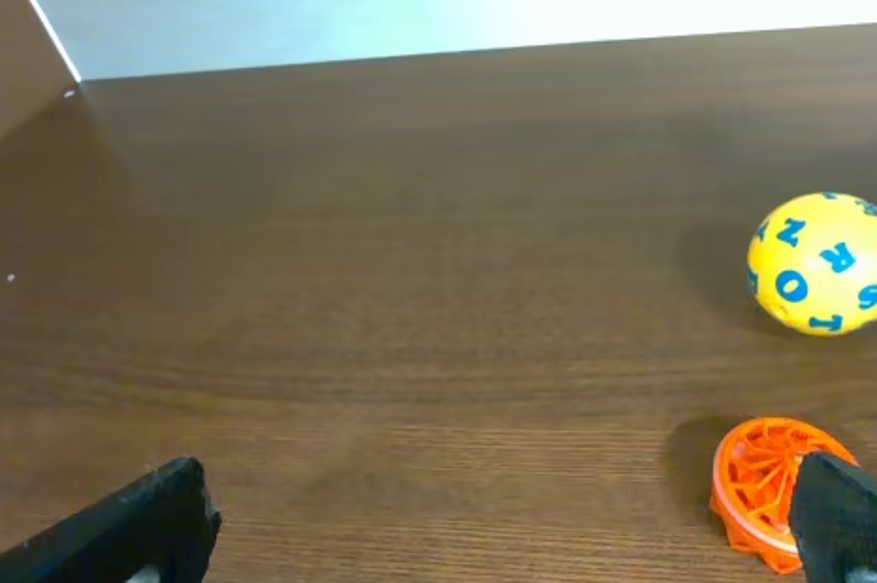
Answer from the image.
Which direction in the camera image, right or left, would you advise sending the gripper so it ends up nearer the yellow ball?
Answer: right
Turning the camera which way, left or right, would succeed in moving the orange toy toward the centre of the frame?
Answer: right
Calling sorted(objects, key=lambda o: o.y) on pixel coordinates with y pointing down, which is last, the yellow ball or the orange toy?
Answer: the orange toy
